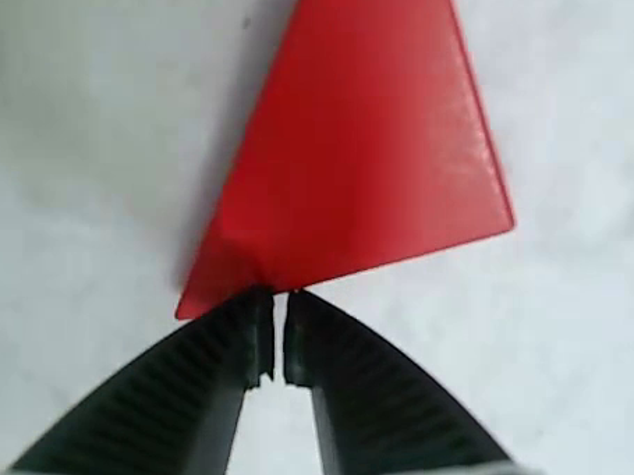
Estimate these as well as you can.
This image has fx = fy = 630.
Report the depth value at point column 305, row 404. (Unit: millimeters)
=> That's 147 millimeters.
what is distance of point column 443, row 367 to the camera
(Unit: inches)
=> Somewhere near 5.4 inches.
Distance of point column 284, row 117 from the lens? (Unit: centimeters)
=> It's roughly 10.3 centimeters from the lens.
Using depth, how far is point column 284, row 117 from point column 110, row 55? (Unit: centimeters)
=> That's roughly 3.0 centimeters.
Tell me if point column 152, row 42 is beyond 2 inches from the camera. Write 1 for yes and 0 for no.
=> 1
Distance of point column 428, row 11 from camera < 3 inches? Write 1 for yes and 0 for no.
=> 0
